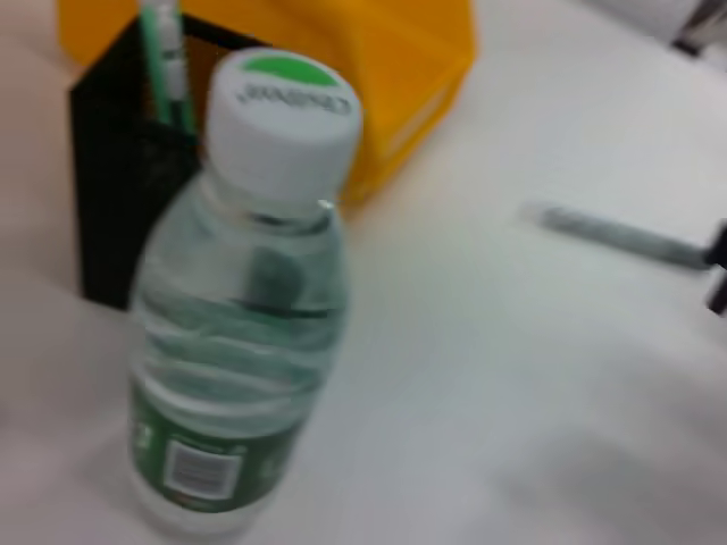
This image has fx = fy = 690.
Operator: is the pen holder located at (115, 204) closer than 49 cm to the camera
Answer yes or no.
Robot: yes
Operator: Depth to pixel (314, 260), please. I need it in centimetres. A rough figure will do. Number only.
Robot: 17
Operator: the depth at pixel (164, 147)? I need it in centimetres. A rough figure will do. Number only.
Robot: 24
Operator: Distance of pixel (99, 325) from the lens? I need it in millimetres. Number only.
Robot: 304
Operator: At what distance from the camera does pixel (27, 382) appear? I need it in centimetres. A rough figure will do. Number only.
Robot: 28
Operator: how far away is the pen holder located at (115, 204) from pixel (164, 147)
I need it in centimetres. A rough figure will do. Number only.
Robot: 4
